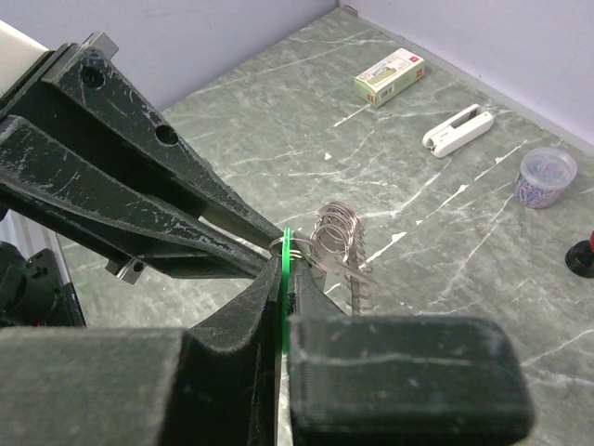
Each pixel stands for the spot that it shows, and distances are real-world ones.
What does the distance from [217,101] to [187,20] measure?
149 mm

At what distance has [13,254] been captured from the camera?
46.2 centimetres

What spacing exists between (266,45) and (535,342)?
2.396 ft

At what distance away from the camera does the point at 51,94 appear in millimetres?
129

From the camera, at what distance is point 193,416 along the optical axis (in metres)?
0.032

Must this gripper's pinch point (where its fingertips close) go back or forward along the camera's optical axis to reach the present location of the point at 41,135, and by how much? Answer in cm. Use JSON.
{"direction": "back", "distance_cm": 3.1}

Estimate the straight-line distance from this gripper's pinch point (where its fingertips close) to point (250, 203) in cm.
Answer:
42.7

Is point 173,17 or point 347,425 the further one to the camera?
point 173,17

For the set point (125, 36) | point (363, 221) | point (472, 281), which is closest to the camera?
point (472, 281)

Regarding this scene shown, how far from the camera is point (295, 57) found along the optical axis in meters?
0.734

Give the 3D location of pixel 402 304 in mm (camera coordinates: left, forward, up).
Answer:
(-121, 446, -103)

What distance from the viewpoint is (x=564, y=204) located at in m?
0.473

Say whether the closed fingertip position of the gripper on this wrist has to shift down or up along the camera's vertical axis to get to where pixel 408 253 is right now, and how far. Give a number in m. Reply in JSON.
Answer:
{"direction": "down", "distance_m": 0.026}

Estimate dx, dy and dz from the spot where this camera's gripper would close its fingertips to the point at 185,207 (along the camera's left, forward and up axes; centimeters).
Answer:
(5.1, 1.6, 2.3)

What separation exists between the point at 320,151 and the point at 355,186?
92 millimetres

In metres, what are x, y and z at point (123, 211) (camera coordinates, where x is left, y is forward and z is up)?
(0.067, 0.135, 0.003)

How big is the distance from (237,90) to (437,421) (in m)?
0.749

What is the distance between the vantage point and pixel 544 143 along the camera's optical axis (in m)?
0.526

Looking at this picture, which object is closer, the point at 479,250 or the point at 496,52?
the point at 479,250

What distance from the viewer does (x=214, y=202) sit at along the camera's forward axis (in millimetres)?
156

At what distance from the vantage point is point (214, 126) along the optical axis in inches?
26.44

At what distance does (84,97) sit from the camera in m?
0.131

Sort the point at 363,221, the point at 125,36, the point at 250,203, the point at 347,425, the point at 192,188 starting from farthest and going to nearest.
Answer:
the point at 125,36 → the point at 250,203 → the point at 363,221 → the point at 192,188 → the point at 347,425

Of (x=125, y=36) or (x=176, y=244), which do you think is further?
(x=125, y=36)

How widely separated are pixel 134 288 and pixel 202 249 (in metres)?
0.435

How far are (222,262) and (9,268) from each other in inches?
17.00

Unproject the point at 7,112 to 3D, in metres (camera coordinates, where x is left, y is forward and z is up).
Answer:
(0.099, 0.120, 0.036)
